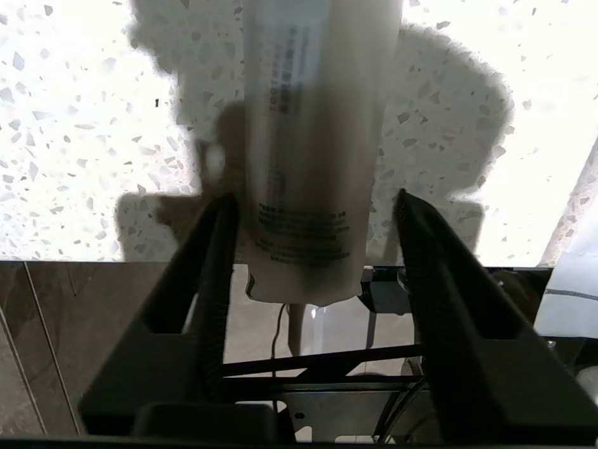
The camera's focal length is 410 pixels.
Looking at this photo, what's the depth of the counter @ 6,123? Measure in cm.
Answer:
11.4 centimetres
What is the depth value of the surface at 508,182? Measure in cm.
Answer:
12.5 centimetres
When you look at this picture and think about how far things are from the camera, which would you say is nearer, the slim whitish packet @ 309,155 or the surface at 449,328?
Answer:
the surface at 449,328
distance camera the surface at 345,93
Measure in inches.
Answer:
4.3 inches
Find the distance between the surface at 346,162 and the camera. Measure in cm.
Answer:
11.7 centimetres
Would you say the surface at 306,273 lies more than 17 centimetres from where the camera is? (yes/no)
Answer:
no
